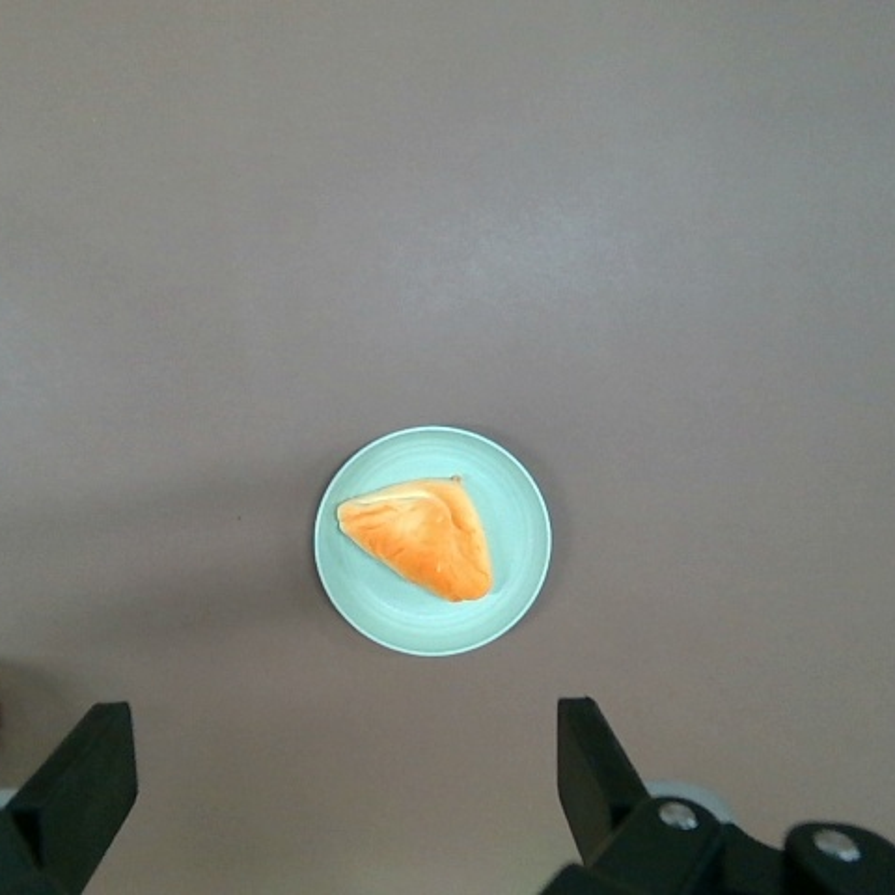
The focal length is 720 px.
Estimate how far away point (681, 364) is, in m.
0.615
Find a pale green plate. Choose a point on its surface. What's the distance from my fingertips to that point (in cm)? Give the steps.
Where the fingertips would meet: pixel (353, 696), depth ≈ 15.5 cm
Pale green plate: pixel (396, 614), depth ≈ 63.3 cm
Ahead = object depth - fingertip depth = 63.3 - 15.5 = 47.8 cm
Right of the fingertips ≈ 0.8 cm
Down from the fingertips ≈ 9.2 cm
Distance = √(ahead² + right² + down²) = √(47.8² + 0.8² + 9.2²) = 48.7 cm
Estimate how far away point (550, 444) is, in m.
0.623
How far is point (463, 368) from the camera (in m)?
0.615
